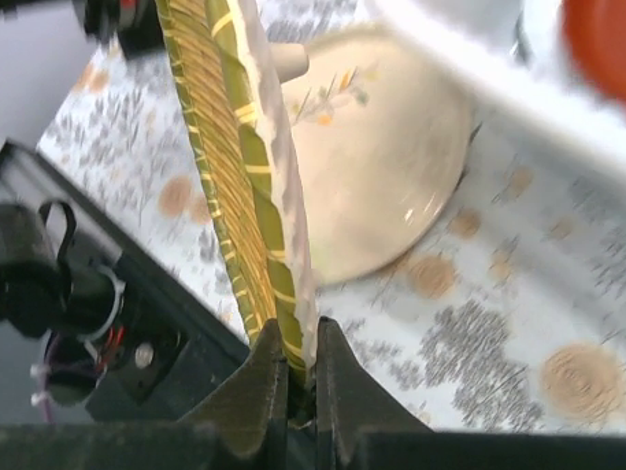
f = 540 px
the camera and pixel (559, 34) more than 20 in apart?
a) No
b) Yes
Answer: a
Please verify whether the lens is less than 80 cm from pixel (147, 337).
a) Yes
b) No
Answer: a
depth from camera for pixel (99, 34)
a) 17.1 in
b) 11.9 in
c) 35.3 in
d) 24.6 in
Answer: b
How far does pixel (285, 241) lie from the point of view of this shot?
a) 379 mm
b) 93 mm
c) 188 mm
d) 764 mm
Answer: b
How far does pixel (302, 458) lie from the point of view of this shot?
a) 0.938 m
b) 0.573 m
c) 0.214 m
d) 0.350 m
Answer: d
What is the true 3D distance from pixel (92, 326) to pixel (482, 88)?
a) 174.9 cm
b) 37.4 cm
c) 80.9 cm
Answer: b
